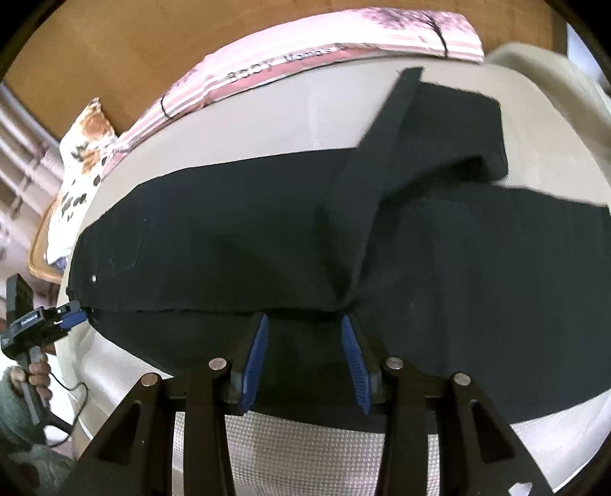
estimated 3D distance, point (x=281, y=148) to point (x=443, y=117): 18.9 centimetres.
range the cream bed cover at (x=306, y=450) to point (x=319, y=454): 0.9 centimetres.
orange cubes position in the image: Not in frame.
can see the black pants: Yes.
